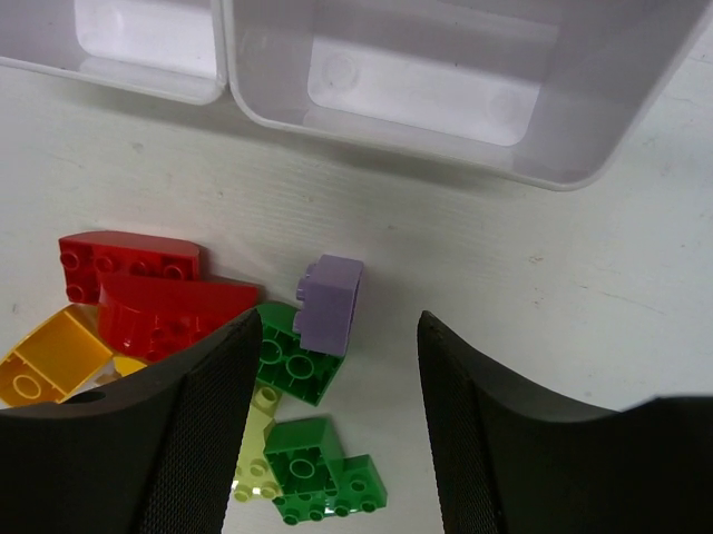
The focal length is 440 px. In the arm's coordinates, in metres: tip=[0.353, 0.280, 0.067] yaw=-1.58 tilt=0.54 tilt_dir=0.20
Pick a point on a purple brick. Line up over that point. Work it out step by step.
Purple brick: at (328, 288)
Where the gripper would land: (348, 294)
Offset right in the image: about -0.008 m
Offset up in the image: about 0.002 m
Image right, in the arm's axes = (cos(yaw), sin(yaw)) = (cos(-1.58), sin(-1.58)) = (-0.009, -1.000)
Image up, in the arm's axes = (-sin(yaw), cos(yaw)) = (1.000, -0.009)
Move = offset right * image right + offset up * image up = -0.008 * (-0.009, -1.000) + 0.002 * (1.000, -0.009) = (0.002, 0.008) m
Target = tip + move = (0.353, 0.280) + (0.002, 0.008) = (0.355, 0.288) m
Length of the move = sqrt(0.002^2 + 0.008^2) = 0.008 m
Lined up before the move (within 0.02 m)? 0.008 < 0.02, so yes
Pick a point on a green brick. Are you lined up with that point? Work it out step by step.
Green brick: at (303, 450)
Where the gripper would land: (348, 294)
Offset right in the image: about -0.026 m
Offset up in the image: about -0.096 m
Image right, in the arm's axes = (cos(yaw), sin(yaw)) = (cos(-1.58), sin(-1.58)) = (-0.009, -1.000)
Image up, in the arm's axes = (-sin(yaw), cos(yaw)) = (1.000, -0.009)
Move = offset right * image right + offset up * image up = -0.026 * (-0.009, -1.000) + (-0.096) * (1.000, -0.009) = (-0.096, 0.027) m
Target = tip + move = (0.353, 0.280) + (-0.096, 0.027) = (0.257, 0.307) m
Length of the move = sqrt((-0.096)^2 + 0.027^2) = 0.100 m
Lined up (within 0.02 m)? 0.100 >= 0.02, so no
